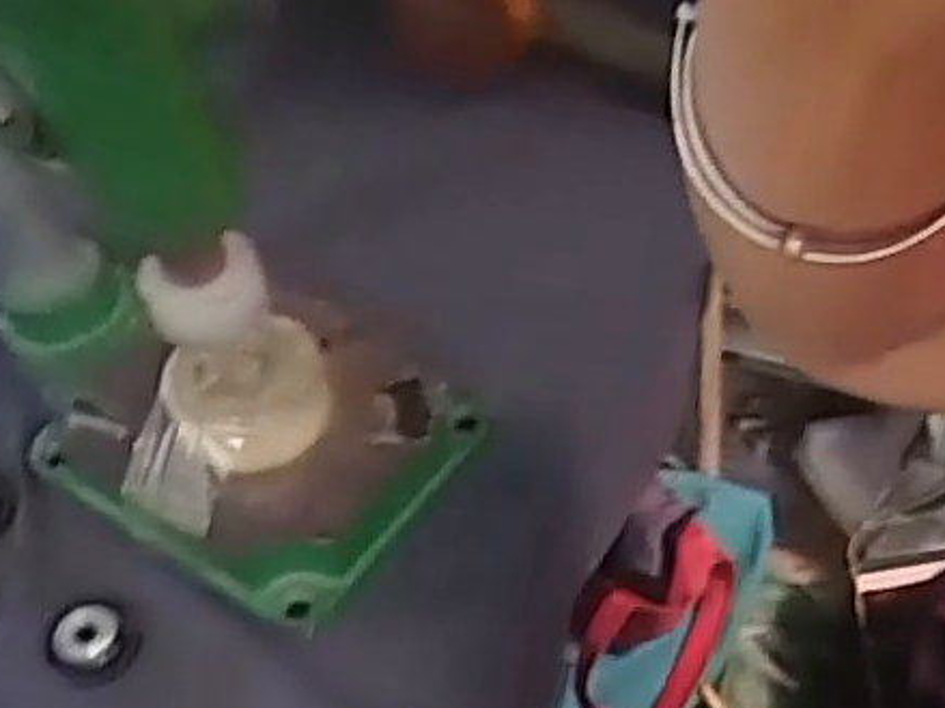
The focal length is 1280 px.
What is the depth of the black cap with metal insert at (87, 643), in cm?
45.6
